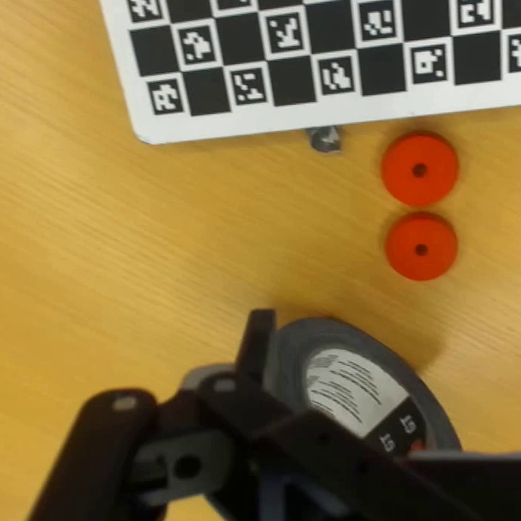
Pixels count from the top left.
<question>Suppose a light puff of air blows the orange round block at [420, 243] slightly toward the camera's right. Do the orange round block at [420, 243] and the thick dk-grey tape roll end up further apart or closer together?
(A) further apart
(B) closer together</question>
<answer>(A) further apart</answer>
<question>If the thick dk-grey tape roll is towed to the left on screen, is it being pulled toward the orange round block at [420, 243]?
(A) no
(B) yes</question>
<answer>(A) no</answer>
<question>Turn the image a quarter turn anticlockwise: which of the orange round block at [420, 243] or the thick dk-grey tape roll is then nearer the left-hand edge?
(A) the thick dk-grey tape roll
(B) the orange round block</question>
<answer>(B) the orange round block</answer>
